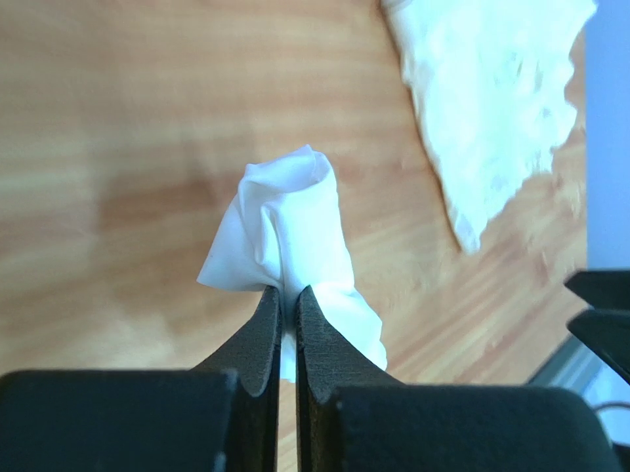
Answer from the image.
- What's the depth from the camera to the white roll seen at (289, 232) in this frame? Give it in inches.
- ~5.2 inches
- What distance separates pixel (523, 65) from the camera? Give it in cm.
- ~40.9 centimetres
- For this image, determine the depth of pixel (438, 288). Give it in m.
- ~0.343 metres
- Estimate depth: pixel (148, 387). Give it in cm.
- ~3.3 centimetres
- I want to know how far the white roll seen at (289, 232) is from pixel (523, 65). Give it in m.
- ~0.379 metres
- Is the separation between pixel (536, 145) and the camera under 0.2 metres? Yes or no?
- no
